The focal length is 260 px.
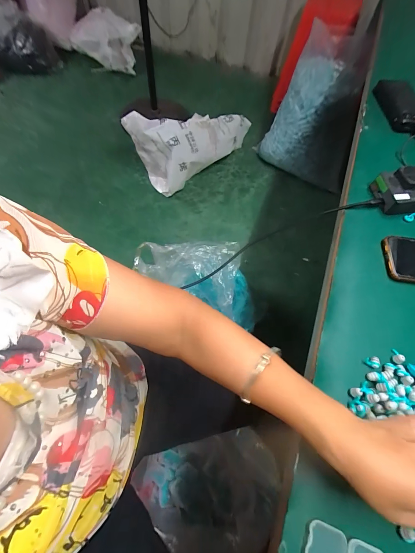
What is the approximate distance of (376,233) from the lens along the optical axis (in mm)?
440

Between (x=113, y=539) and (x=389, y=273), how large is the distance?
1.959 feet

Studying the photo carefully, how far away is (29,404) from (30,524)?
10.6 centimetres

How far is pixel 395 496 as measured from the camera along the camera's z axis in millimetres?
212

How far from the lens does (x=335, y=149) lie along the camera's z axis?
121.4cm

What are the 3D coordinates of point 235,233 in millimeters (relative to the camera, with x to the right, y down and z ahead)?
(138, -215, 1311)

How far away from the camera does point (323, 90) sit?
3.428ft

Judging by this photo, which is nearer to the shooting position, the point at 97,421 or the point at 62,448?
the point at 62,448

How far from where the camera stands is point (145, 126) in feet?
3.872

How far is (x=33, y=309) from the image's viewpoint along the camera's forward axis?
0.186 m

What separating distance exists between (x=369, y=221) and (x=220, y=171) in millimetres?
1147

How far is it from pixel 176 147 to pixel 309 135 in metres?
0.617

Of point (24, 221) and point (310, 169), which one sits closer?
point (24, 221)

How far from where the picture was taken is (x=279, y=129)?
4.181 ft

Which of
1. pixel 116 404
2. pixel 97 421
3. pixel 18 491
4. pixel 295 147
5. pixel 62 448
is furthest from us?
pixel 295 147

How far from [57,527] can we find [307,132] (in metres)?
1.431

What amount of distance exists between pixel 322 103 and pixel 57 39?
1881mm

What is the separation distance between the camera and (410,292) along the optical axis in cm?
39.8

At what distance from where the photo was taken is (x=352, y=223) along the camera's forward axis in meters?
0.448

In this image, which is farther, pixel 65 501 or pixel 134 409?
pixel 134 409

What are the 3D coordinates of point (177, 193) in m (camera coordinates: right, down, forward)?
(-0.155, -0.433, 1.359)

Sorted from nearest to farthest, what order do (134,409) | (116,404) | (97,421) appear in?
(97,421), (116,404), (134,409)

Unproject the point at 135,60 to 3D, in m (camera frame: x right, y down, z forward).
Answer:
(-0.537, -1.599, 1.942)
